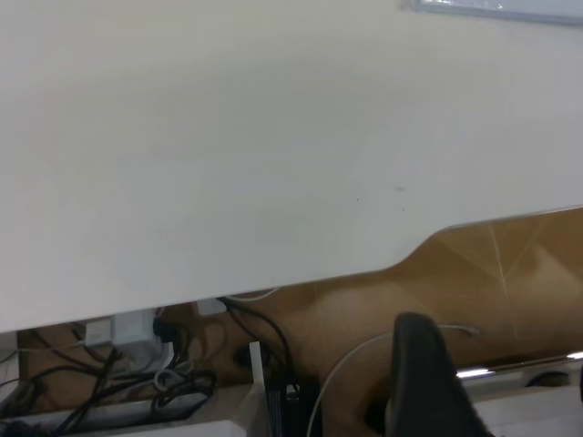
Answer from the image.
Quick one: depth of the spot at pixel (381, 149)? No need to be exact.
0.45 m
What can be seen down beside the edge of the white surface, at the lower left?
A tangle of cables and white plugs or adapters is below the edge of the white surface.
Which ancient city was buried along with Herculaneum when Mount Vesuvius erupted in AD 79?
Pompeii
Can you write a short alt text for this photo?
A view from above of a pale tabletop with a cut-out edge, with cables and plugs visible below it.
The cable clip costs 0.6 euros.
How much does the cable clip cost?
The cable clip costs 0.6 euros.
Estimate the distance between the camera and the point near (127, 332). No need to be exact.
1.08 m
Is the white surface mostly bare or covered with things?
Mostly bare
